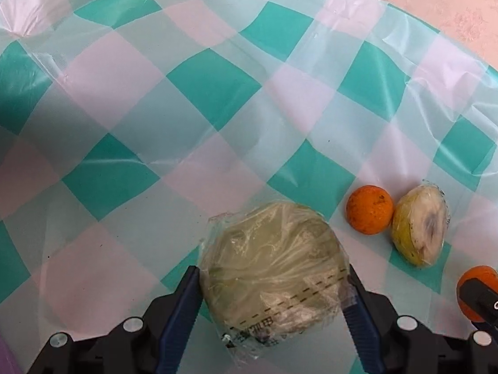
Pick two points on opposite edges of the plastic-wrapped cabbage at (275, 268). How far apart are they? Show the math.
Physical span ≈ 5.7 cm
Edge pixels: (205, 301), (337, 239)
Span in the image = √((337 − 205)² + (301 − 239)²) = 146 px
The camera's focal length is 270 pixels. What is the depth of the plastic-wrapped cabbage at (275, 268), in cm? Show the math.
Depth = focal length × physical span ÷ span in the image = 270 × 5.7 ÷ 146 = 10.5 cm
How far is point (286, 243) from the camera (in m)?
0.106
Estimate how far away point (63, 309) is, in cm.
10.4
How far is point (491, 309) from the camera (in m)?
0.116
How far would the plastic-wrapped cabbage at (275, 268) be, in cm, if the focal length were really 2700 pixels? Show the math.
Depth = focal length × physical span ÷ span in the image = 2700 × 5.7 ÷ 146 = 105.4 cm
